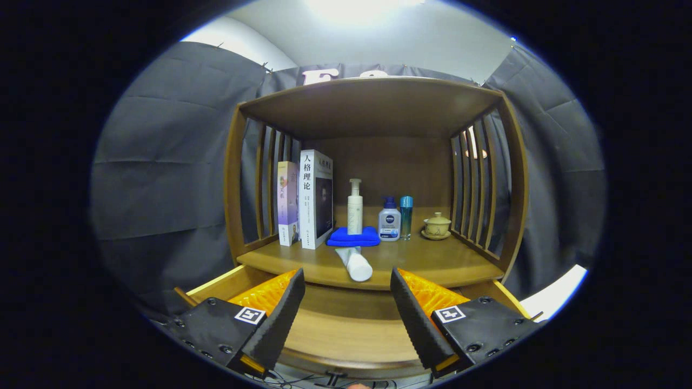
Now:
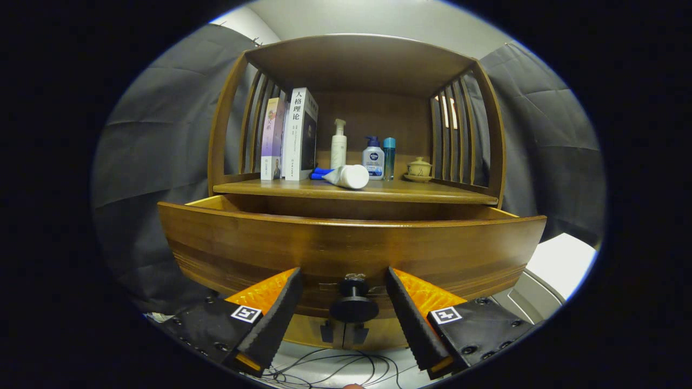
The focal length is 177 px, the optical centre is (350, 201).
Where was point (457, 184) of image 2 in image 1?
[473, 245]
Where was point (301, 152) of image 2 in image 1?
[316, 220]
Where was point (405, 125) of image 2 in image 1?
[425, 171]
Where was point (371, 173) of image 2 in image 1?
[386, 235]
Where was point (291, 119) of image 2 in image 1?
[302, 187]
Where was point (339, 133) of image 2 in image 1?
[355, 193]
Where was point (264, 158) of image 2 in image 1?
[280, 225]
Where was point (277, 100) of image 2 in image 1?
[286, 164]
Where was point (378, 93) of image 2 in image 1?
[395, 138]
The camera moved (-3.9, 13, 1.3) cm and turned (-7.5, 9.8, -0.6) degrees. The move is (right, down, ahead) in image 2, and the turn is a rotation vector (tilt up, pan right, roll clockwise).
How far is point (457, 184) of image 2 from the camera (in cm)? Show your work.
Same point in image 1: (473, 245)
Lens distortion: too large to triangulate
Depth ≈ 39.7 cm
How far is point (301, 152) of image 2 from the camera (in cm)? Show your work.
Same point in image 1: (316, 220)
Lens distortion: too large to triangulate
Depth ≈ 38.6 cm
